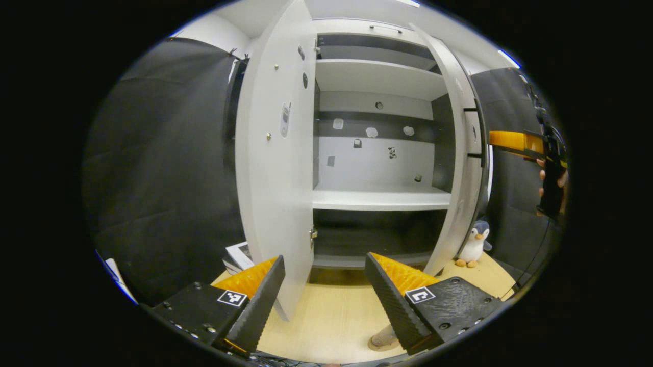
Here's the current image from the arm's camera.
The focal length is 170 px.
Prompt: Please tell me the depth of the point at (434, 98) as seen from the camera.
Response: 476 millimeters

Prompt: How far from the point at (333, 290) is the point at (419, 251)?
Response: 297 millimeters

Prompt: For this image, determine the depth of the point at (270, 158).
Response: 140 millimeters

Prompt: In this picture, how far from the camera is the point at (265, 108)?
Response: 116 millimeters

